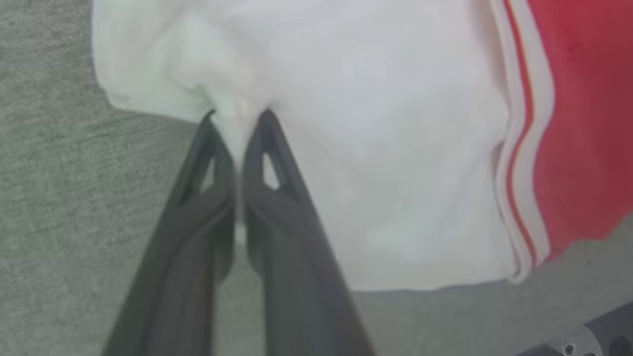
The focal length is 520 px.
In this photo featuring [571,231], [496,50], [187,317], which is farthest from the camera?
[571,231]

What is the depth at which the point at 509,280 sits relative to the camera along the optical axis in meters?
0.161

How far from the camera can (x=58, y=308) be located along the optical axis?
4.99 inches

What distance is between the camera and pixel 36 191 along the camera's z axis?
11.8 cm

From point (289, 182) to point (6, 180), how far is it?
7.3cm

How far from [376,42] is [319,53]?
0.052 ft

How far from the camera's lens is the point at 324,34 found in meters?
0.127

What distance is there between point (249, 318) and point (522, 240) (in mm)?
81

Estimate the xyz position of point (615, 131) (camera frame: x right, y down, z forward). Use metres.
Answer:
(0.088, -0.014, 0.159)

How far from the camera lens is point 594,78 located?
152 mm

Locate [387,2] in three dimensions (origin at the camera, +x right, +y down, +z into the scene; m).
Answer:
(0.019, -0.045, 0.130)

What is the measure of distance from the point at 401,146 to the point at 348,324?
80 millimetres

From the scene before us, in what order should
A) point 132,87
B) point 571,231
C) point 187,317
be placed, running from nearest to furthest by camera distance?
point 187,317 → point 132,87 → point 571,231

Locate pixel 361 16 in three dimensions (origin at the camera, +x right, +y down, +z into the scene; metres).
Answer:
(0.012, -0.041, 0.129)

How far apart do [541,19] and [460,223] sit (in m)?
0.060

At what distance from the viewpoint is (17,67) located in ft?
0.358

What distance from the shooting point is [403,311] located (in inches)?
6.53

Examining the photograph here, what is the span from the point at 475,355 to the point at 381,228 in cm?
6.6

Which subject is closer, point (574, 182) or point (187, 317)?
point (187, 317)

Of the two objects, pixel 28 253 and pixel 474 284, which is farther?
pixel 474 284

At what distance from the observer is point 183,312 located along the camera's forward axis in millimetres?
67

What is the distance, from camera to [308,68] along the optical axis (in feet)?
0.417
